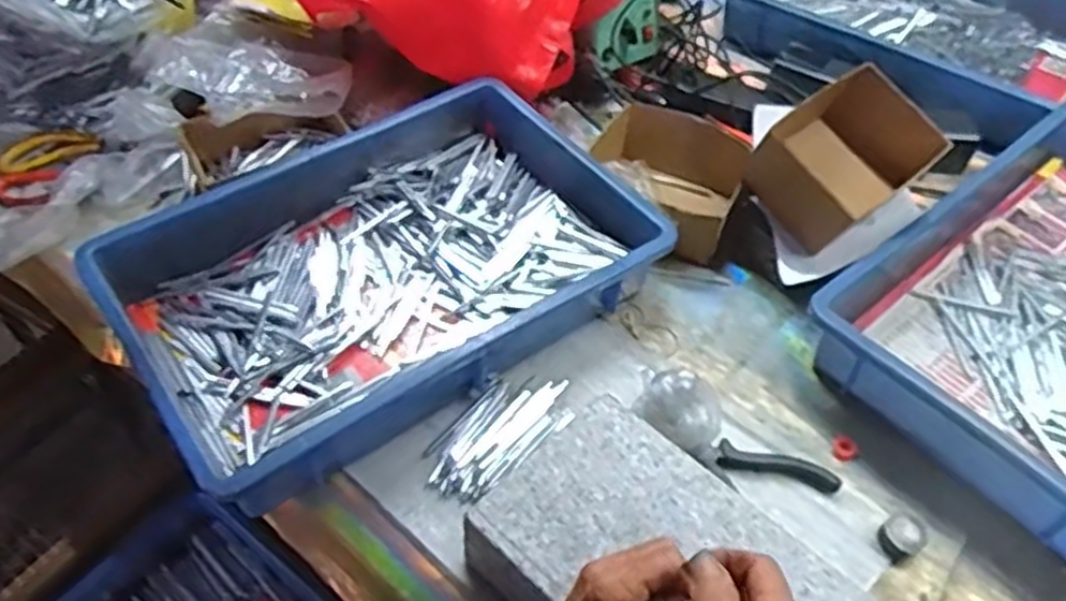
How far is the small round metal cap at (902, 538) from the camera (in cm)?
59.0
